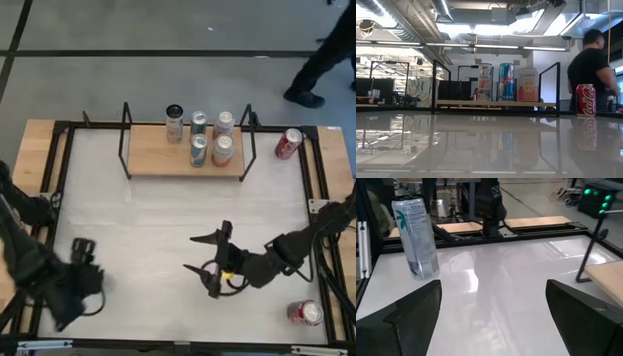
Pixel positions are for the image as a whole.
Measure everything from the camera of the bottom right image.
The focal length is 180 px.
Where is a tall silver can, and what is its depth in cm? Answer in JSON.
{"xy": [416, 237], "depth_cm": 32.4}
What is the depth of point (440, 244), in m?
0.576
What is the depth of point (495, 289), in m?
0.427
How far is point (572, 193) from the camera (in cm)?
367.2
